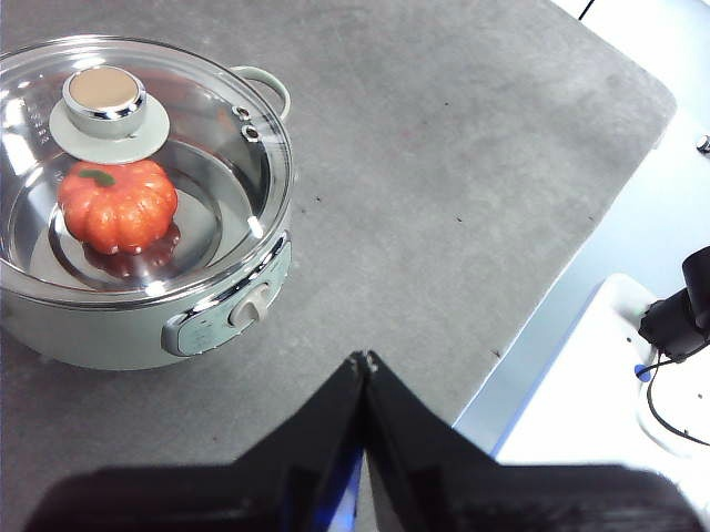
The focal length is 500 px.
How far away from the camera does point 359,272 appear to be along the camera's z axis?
520 mm

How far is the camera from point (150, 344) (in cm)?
35.6

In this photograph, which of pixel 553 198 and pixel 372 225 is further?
pixel 553 198

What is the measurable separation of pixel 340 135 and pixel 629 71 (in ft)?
1.70

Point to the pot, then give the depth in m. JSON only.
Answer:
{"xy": [222, 323], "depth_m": 0.371}

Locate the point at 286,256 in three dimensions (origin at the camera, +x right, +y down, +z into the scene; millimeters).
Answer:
(-63, -8, 416)

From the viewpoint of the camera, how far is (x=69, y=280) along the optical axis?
393 mm

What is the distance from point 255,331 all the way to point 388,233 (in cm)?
18.2

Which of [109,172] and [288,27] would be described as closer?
[109,172]

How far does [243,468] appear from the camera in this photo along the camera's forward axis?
59mm

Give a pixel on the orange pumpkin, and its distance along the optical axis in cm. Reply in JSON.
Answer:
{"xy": [118, 204], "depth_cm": 36.2}

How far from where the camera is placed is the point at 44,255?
0.40 m

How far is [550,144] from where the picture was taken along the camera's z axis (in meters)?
0.68

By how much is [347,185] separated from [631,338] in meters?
0.35

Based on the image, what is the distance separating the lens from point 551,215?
0.62 metres

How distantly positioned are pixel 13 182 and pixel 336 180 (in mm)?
304

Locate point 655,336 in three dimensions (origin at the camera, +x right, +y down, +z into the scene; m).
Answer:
(0.308, 0.074, 0.534)

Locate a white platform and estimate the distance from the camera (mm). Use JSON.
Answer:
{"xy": [589, 410], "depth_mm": 492}

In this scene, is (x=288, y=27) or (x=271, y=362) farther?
(x=288, y=27)

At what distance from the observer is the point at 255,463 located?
76 mm
